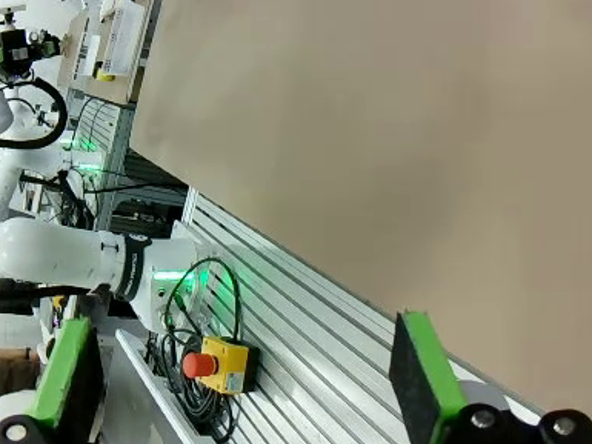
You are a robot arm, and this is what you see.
Q1. Relative to the camera, is pixel (x=460, y=186) nearer than pixel (x=149, y=132)? Format: JSON
A1. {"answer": true}

Q2. Relative to the camera, is pixel (x=228, y=175) nearer than pixel (x=383, y=68)? Format: JSON
A2. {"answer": false}

Q3. Relative to the camera, is pixel (x=580, y=103) nearer than pixel (x=274, y=334)? Format: JSON
A3. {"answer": true}

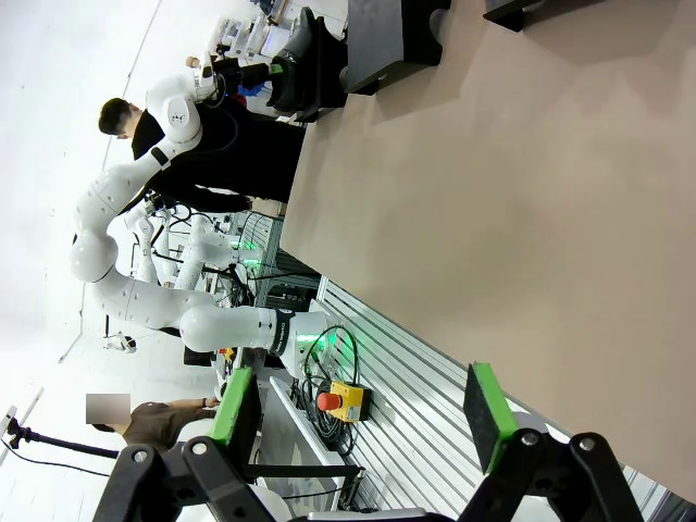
Q4. Relative to the camera, is pixel (x=587, y=401) nearer than pixel (x=314, y=165)? Format: JSON
A4. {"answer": true}

Q5. Relative to the camera, is pixel (x=390, y=500) nearer than pixel (x=574, y=206)? Format: JSON
A5. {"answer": false}

Q6. Relative to the camera, is pixel (x=273, y=454) nearer than pixel (x=606, y=376)? Format: JSON
A6. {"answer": false}

